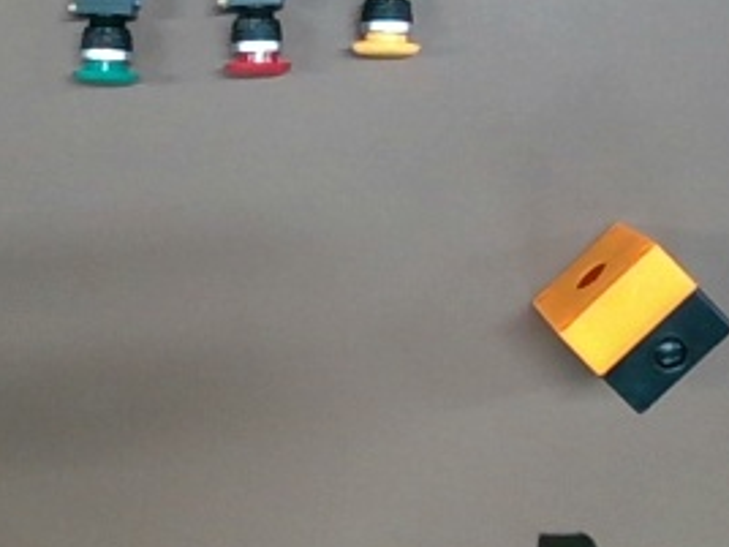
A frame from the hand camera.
Question: Guess how far the surface at (9, 493) is from the lens. Give it in centimeters. Leave out the unit.
Answer: 67.0

Question: In this photo, does the surface at (727, 53) lie less than 50 centimetres from the point the shot was taken from? Answer yes or no.
Answer: No

Question: Please verify whether the lens is less than 100 centimetres from the surface at (140, 453). Answer yes or no.
Answer: Yes

